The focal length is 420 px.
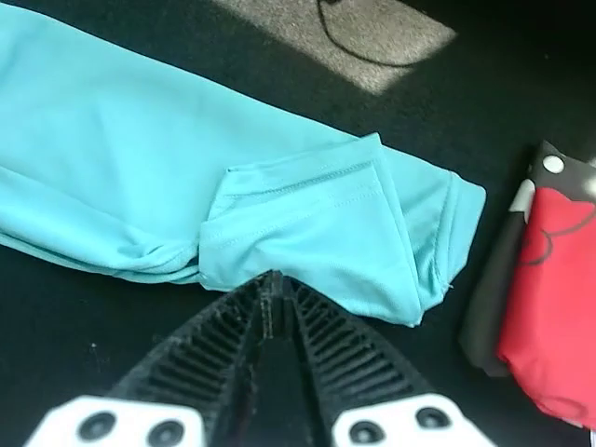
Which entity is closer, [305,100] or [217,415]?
[217,415]

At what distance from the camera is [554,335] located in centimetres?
24.2

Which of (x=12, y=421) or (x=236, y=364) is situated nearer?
(x=236, y=364)

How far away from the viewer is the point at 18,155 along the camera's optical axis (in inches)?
10.28

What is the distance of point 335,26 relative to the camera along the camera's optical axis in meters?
0.285

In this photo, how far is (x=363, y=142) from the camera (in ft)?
0.827

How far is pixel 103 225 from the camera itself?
0.259 meters

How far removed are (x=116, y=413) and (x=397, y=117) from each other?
25.7cm

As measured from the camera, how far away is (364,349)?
0.322 ft

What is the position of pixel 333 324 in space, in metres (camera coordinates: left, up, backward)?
(-0.007, -0.026, -0.108)

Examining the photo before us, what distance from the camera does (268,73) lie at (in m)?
0.282

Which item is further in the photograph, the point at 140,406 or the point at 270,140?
the point at 270,140

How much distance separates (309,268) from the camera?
0.236m

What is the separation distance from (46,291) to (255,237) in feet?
0.496

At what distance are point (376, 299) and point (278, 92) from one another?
0.150m

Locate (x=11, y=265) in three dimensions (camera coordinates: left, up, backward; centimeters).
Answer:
(19.3, -2.7, -27.3)

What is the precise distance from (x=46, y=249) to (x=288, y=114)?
17.5 cm

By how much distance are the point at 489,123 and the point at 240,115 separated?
171mm

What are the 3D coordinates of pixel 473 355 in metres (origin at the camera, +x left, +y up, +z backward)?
(-0.108, -0.086, -0.277)

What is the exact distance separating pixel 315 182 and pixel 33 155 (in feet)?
0.580

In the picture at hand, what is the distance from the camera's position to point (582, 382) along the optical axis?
24.0 cm
